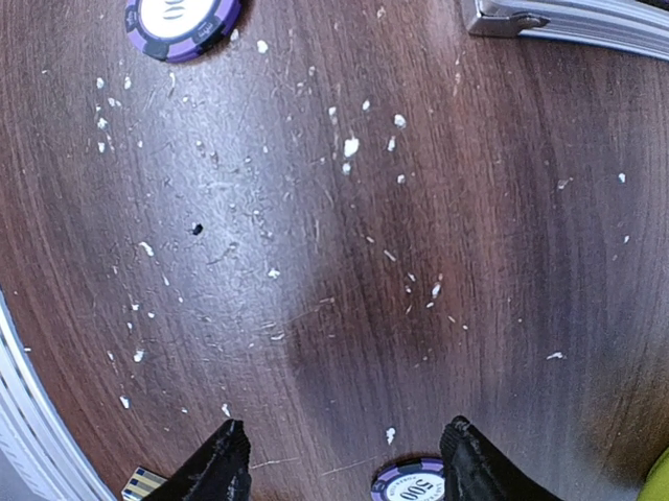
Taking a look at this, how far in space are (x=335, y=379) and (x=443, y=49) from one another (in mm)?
110

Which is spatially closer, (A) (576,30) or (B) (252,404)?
(A) (576,30)

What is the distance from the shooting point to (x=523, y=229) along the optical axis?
3.87 inches

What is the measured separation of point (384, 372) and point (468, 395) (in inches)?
1.31

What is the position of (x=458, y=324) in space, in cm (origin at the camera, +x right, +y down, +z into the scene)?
(3.8, 2.4, 10.8)

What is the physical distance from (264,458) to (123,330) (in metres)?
0.08

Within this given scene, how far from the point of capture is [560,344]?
0.11 meters

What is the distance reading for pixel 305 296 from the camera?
0.11 metres

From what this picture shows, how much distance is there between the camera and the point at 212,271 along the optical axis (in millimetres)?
110

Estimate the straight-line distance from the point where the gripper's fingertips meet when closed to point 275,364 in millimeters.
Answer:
37

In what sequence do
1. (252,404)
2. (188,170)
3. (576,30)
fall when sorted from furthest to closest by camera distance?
1. (252,404)
2. (188,170)
3. (576,30)

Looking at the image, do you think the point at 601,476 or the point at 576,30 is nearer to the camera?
the point at 576,30

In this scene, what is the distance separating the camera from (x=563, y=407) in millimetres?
114

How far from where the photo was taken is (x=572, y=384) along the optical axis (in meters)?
0.11

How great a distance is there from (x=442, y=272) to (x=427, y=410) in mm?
54

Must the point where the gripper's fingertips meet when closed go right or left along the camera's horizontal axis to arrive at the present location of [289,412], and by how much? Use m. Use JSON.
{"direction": "left", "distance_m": 0.021}

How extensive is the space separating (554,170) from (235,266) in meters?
0.10

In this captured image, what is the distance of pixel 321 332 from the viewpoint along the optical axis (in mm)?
112

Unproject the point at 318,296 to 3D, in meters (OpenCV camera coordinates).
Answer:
(-0.007, 0.015, 0.109)

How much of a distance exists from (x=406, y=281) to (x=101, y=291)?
0.11 m

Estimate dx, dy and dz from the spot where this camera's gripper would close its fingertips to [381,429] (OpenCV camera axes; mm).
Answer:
(14, 14, 29)

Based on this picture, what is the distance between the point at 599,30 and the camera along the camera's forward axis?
0.07 metres

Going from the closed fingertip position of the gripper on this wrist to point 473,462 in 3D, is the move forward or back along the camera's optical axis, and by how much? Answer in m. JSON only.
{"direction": "back", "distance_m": 0.024}

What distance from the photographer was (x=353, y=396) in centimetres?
11.8

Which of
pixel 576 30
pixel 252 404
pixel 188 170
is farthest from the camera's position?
pixel 252 404

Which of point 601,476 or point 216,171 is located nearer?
point 216,171

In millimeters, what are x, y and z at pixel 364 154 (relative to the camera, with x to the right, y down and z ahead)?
(7, -26, 97)
